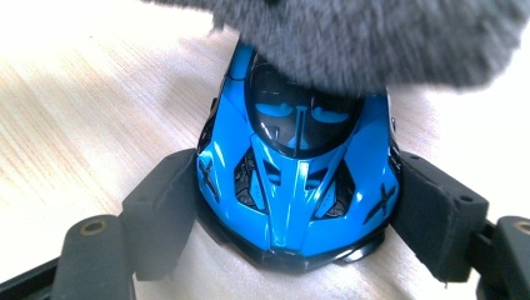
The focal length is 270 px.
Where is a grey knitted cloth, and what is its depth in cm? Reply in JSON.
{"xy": [350, 46], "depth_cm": 8.6}
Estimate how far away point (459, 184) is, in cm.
6.8
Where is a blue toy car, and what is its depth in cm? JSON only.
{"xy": [299, 165], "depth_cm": 8.6}
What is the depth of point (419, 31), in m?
0.076
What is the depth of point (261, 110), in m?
0.097
